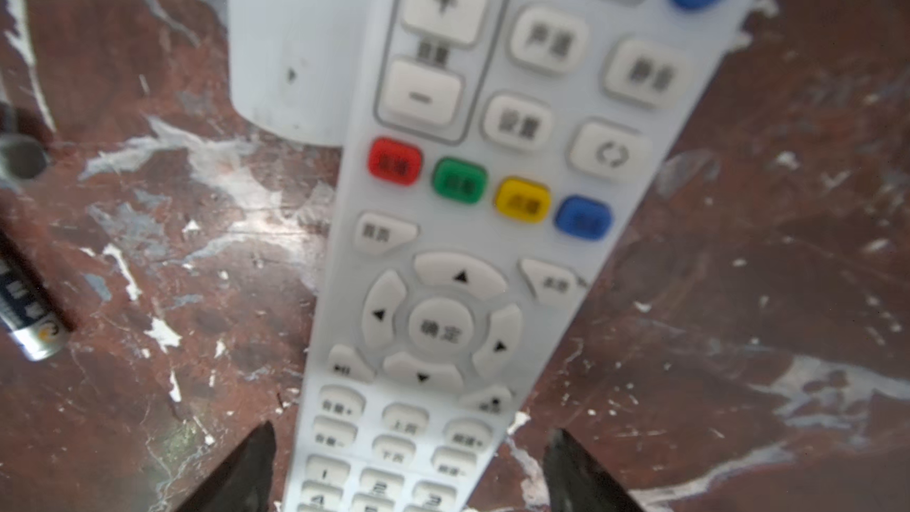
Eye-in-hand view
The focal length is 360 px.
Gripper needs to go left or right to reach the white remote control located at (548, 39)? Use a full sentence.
Compared with the jaws, the white remote control located at (548, 39) is off to the right.
